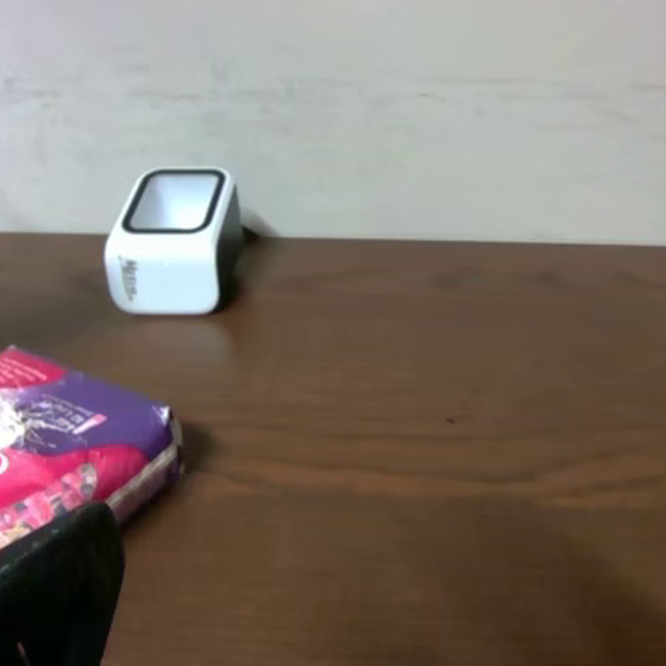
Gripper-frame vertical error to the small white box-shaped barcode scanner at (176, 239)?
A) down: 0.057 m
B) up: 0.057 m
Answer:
A
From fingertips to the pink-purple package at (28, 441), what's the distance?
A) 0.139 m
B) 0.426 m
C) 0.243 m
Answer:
C
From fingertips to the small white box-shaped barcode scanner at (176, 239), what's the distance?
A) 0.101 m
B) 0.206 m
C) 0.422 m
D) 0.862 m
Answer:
C
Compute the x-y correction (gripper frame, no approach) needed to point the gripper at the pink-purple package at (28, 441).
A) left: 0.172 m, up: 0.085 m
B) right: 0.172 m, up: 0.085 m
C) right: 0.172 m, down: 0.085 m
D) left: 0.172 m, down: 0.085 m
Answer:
D
